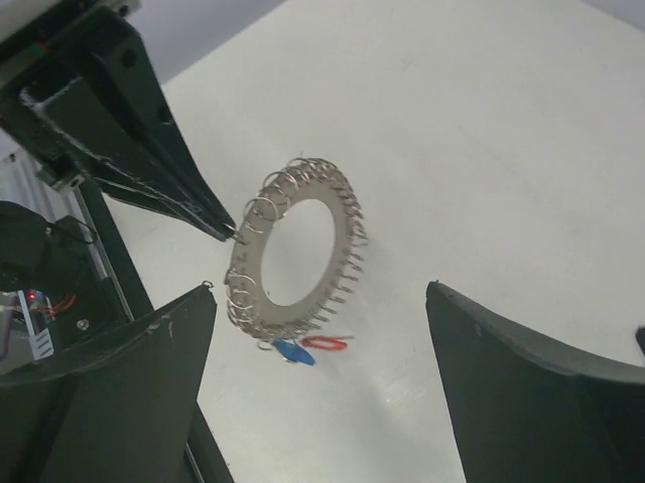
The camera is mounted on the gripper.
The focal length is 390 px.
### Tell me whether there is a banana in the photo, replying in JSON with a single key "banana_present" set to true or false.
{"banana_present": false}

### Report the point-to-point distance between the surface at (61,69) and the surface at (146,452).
144mm.

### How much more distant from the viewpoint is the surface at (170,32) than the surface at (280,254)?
201mm.

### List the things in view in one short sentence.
In view are a flat ring lined with small wire loops, a blue piece and a red piece beside it, dark gripper parts, and a pale tabletop.

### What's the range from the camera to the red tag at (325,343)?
424mm.

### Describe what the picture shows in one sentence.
A dark, pointed gripper is at the edge of a flat ring lined with small metal loops, above a pale surface, with two dark jaws at the bottom of the view.

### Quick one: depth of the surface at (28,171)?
643mm.

